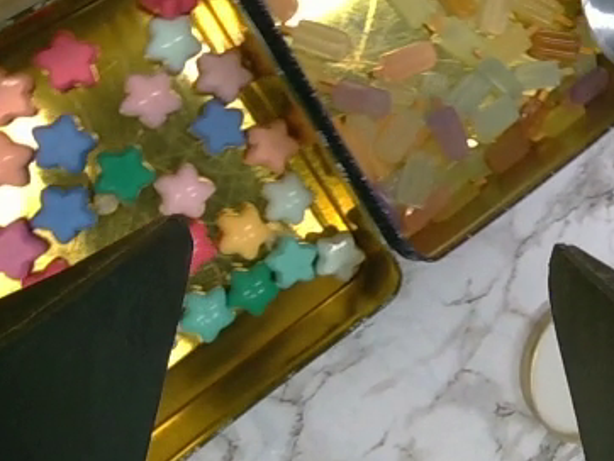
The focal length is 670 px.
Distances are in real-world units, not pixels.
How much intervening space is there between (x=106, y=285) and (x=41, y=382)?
0.082 ft

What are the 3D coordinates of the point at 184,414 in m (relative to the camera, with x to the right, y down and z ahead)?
(-0.053, 0.081, 0.311)

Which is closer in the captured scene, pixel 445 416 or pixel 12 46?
pixel 12 46

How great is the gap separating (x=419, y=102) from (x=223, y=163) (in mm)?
100

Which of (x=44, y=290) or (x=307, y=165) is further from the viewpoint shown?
(x=307, y=165)

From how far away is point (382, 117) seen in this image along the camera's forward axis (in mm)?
314

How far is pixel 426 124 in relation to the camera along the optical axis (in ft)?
1.056

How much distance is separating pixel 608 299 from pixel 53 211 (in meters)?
0.230

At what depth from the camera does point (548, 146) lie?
327 millimetres

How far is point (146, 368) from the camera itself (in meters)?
0.134

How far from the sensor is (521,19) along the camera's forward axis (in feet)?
1.083

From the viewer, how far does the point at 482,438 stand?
0.369 metres

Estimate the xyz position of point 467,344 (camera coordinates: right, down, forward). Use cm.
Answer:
(8.7, 6.2, 35.8)

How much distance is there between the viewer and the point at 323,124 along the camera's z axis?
26.6 cm

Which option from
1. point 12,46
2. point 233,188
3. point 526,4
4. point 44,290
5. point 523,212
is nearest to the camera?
point 44,290

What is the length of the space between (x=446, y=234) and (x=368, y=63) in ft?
0.296

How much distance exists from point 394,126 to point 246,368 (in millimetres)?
133

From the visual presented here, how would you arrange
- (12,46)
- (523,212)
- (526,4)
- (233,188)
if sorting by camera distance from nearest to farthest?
(12,46), (233,188), (526,4), (523,212)

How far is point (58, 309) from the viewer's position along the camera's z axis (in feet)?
0.349

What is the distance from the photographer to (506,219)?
0.355 metres

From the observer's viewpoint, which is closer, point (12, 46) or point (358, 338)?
point (12, 46)

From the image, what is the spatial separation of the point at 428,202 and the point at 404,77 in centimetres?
6.3

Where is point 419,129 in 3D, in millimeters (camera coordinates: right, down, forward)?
(56, -50, 321)
